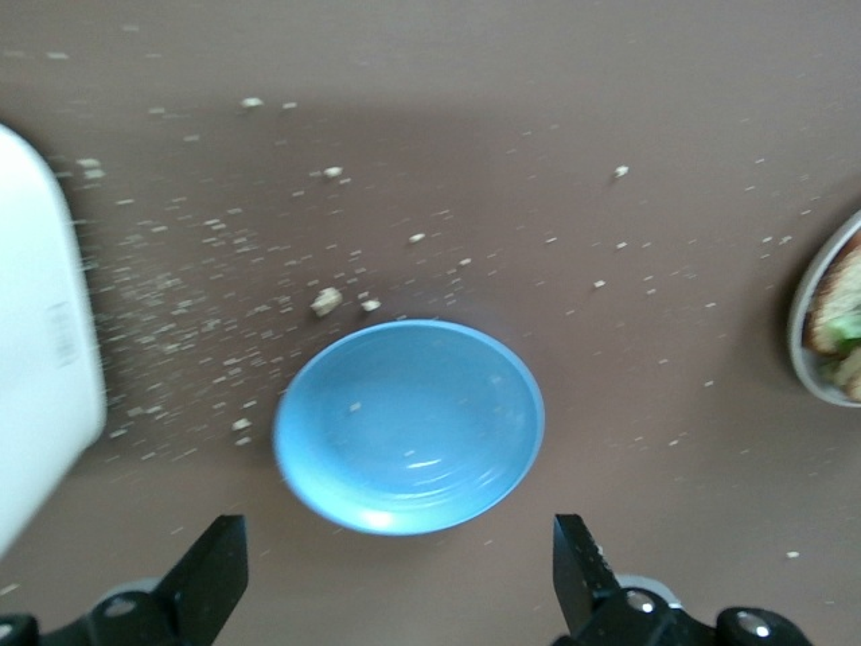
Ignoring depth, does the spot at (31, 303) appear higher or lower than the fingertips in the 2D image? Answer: higher
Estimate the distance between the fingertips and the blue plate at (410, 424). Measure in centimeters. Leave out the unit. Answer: 24.4
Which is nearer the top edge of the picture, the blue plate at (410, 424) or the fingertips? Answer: the blue plate at (410, 424)
